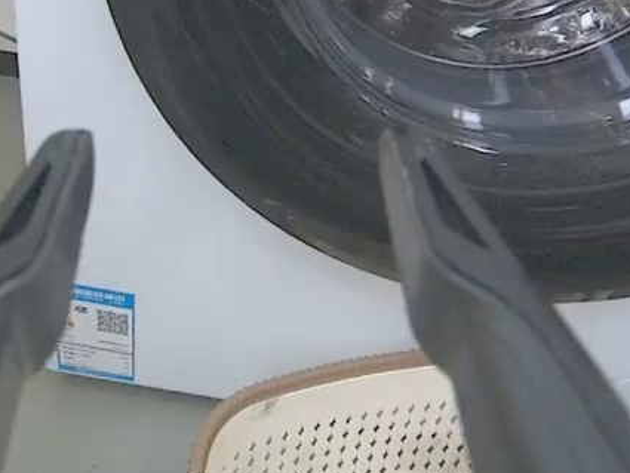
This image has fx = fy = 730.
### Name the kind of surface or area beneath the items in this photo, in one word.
Floor

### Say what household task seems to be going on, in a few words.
Doing laundry

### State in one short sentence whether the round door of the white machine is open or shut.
The round door is shut.

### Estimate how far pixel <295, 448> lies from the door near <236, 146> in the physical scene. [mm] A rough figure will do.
241 mm

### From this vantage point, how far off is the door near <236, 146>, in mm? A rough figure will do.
444 mm

